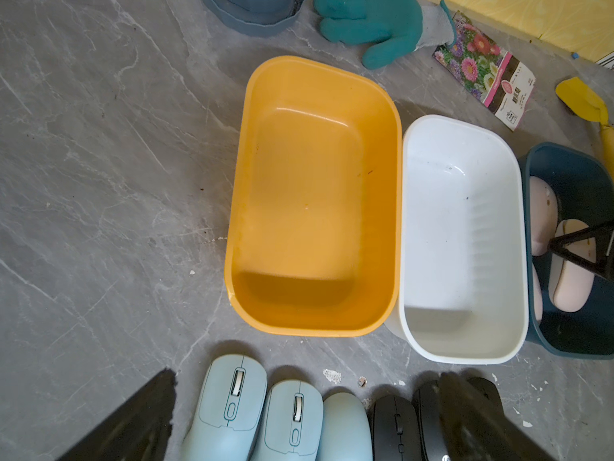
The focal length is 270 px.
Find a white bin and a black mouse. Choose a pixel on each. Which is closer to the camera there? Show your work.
White bin: pixel (459, 314), depth ~ 34.5 cm
Black mouse: pixel (395, 421), depth ~ 28.4 cm
Compare the depths: 28.4 < 34.5
Answer: black mouse
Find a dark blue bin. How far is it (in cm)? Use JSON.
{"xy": [586, 334], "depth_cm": 34.7}
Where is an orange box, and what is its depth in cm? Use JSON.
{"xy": [312, 252], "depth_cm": 30.5}
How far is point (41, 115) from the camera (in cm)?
25.6
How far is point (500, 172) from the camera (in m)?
0.337
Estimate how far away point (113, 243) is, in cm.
25.7
